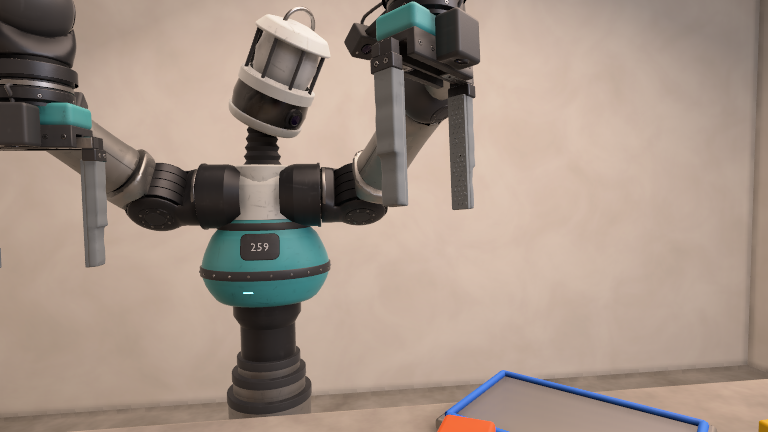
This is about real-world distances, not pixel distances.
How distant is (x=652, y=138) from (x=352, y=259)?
1737 mm

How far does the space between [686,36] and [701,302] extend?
4.795 feet

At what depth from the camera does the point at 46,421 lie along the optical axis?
209.9 centimetres

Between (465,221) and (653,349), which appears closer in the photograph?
(465,221)

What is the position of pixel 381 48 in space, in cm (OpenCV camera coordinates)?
(-0.2, -12.2, 33.5)

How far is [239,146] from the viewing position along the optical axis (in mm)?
2209

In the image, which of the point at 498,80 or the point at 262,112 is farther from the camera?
the point at 498,80

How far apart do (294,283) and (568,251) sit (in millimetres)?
2005

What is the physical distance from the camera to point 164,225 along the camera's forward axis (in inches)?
32.05

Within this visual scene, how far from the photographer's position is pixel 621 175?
2.473m

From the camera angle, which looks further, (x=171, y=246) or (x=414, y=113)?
(x=171, y=246)

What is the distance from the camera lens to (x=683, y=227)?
8.329 ft

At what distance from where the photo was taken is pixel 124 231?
2.164m

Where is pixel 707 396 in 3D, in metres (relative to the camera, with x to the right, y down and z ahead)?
(0.365, 0.204, 0.520)

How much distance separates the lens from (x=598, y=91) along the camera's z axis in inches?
95.62

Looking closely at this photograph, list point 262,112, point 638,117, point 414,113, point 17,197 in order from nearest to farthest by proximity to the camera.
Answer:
1. point 414,113
2. point 262,112
3. point 17,197
4. point 638,117

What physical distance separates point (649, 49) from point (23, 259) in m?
3.273

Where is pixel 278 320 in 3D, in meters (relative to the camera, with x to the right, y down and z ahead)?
(-0.191, 0.189, 0.833)

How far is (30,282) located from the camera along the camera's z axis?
6.967 feet

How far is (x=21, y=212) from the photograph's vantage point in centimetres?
210.2

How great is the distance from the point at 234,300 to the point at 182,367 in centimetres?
169.8

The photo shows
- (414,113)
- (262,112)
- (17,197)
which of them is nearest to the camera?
(414,113)

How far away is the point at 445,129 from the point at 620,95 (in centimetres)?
97.2
